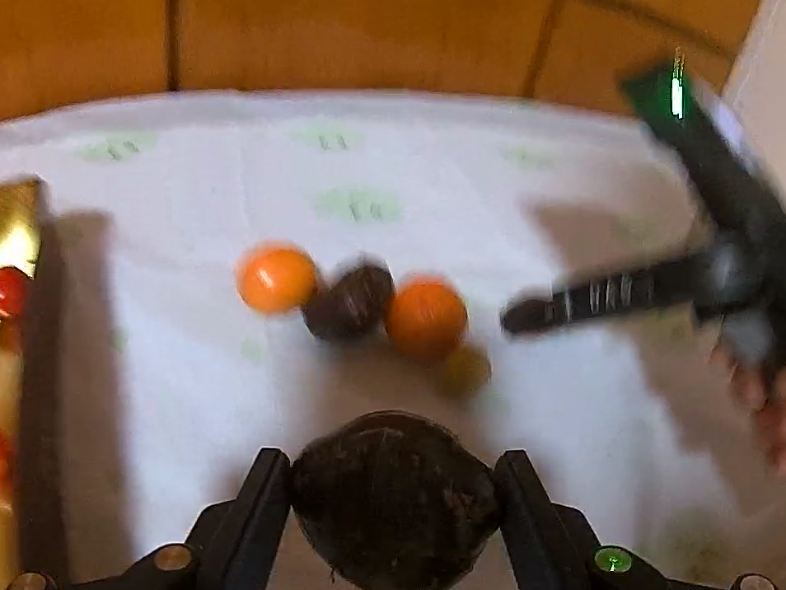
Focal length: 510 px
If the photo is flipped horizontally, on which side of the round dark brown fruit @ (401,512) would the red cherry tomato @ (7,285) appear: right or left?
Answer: right
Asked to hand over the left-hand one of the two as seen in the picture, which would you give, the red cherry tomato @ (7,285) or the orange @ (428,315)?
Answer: the red cherry tomato
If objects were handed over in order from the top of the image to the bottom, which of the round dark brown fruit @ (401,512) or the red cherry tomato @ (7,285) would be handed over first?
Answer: the red cherry tomato
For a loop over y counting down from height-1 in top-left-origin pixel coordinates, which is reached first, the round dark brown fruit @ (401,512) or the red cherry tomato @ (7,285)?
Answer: the round dark brown fruit
